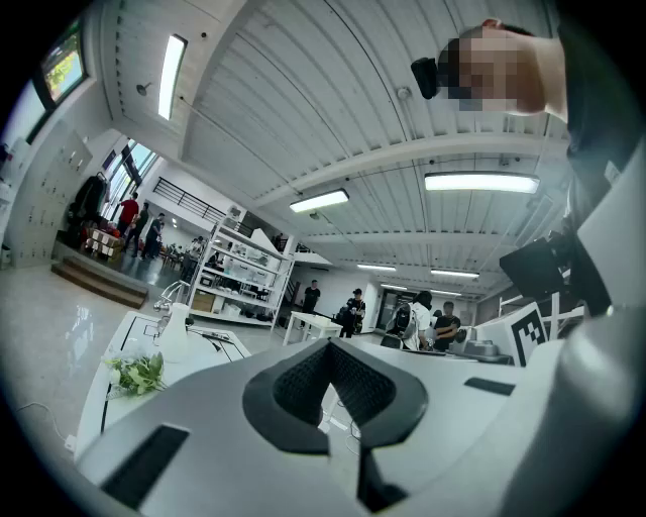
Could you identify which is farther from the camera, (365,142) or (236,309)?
(236,309)

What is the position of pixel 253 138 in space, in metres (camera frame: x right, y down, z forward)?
(-0.994, -1.701, 1.656)

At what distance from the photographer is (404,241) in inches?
120.64

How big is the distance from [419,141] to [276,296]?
13.340ft

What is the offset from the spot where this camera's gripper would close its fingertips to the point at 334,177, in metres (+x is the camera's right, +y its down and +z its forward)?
(0.110, -1.189, 1.783)

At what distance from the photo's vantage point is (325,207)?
9.735 ft

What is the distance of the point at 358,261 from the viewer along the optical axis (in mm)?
5281

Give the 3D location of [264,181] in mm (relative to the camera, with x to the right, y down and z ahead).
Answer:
(-1152, -1524, 2582)

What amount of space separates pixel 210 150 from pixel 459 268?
6.368m

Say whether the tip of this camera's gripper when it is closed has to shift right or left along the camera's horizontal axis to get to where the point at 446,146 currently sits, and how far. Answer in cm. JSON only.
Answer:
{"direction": "right", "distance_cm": 110.9}

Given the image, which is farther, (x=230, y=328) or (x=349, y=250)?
(x=349, y=250)

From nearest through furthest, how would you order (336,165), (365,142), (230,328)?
(365,142) < (336,165) < (230,328)

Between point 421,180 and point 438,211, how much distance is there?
0.724 m

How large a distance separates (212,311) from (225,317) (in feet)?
0.932

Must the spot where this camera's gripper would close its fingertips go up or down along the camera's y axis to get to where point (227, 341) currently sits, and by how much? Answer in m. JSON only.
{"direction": "down", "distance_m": 0.356}

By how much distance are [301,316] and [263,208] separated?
2.761 m

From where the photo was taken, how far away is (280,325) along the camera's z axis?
4118 mm

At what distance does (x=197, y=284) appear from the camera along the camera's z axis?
7.164 ft

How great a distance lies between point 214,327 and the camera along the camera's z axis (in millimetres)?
2275

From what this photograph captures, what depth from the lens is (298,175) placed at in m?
2.250

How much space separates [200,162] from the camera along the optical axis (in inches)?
87.23

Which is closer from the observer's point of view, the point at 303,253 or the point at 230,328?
the point at 230,328

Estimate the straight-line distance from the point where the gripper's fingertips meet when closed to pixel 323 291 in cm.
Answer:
558.0

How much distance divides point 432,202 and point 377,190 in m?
0.856

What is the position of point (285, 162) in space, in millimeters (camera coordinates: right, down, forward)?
(-612, -1502, 2020)

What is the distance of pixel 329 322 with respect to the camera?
7.971 feet

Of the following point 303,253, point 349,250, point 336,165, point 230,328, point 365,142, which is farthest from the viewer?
point 303,253
